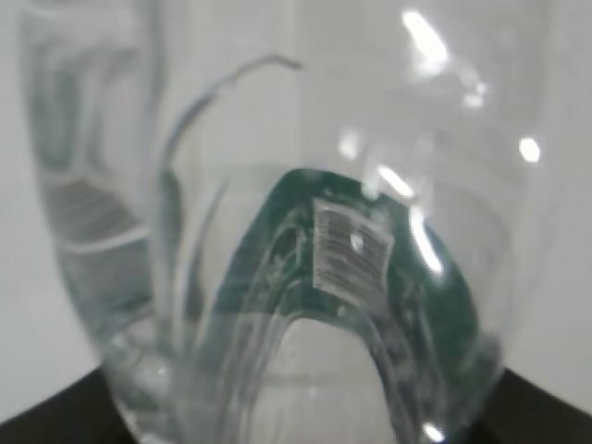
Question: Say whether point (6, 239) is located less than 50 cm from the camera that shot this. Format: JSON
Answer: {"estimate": true}

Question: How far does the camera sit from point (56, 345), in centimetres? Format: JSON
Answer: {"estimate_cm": 34.4}

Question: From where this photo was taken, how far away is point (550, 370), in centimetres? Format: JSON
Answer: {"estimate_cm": 32.3}

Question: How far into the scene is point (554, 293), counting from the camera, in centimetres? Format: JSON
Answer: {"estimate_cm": 33.5}

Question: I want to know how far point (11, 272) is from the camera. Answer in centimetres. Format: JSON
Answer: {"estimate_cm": 29.3}

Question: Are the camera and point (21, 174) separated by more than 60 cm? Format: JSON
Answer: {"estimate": false}

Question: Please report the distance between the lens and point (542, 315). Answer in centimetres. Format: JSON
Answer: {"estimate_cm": 33.3}

